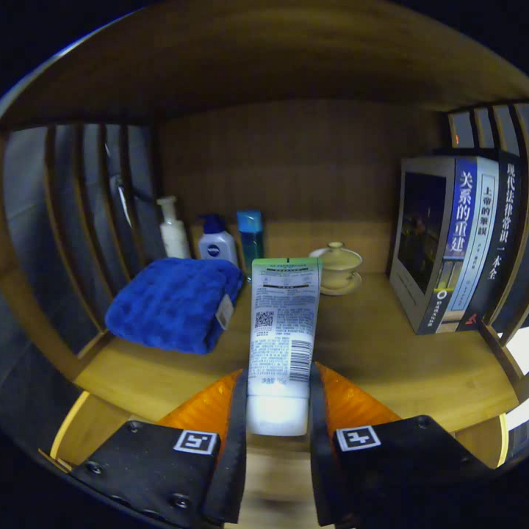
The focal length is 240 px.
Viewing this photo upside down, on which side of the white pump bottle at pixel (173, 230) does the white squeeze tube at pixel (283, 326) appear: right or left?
left

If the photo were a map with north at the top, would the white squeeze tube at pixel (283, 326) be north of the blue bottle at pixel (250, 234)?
no

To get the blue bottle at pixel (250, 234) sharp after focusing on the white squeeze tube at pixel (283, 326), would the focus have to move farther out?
yes

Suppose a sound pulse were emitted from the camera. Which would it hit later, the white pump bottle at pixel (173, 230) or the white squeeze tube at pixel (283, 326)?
the white pump bottle

